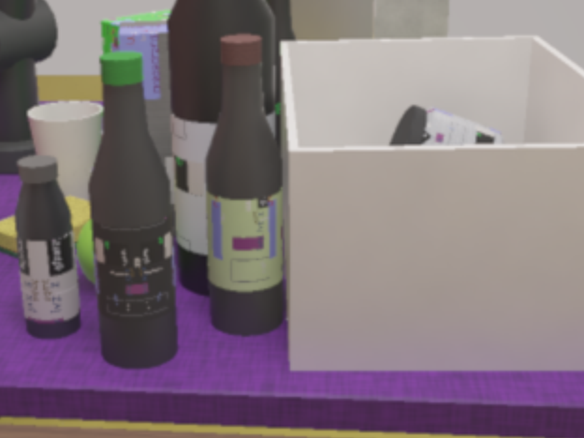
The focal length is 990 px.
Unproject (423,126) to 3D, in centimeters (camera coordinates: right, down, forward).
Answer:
(12.6, -8.9, 96.3)

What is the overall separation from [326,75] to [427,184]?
1.237 feet

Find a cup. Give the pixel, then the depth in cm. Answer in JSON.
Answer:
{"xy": [68, 141], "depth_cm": 100.4}

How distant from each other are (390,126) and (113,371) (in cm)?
45.6

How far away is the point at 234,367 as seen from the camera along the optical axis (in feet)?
2.42

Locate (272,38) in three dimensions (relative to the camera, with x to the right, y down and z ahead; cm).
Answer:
(-1.6, -14.6, 80.1)

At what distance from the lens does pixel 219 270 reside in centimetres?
77.0

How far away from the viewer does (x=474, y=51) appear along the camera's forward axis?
1031mm

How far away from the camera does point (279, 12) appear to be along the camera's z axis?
41.28 inches

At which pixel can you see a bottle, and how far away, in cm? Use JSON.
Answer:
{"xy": [244, 201], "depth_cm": 74.2}

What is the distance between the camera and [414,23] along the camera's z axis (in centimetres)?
218.0

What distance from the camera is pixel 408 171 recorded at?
680mm

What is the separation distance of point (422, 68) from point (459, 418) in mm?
444

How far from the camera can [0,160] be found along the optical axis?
3.774ft

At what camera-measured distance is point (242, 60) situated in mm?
719
